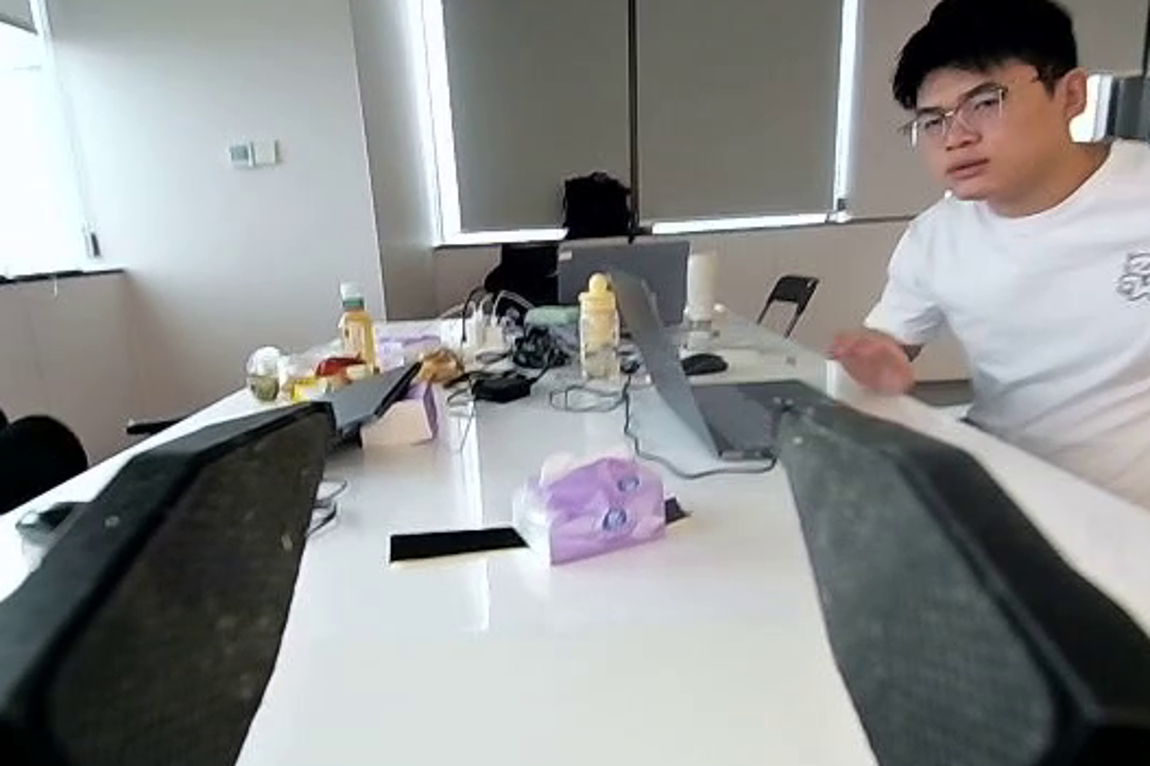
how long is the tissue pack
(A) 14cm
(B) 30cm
(A)
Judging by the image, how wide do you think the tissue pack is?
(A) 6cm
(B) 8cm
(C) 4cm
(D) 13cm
(B)
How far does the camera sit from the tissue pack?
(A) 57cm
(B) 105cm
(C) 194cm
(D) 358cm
(A)
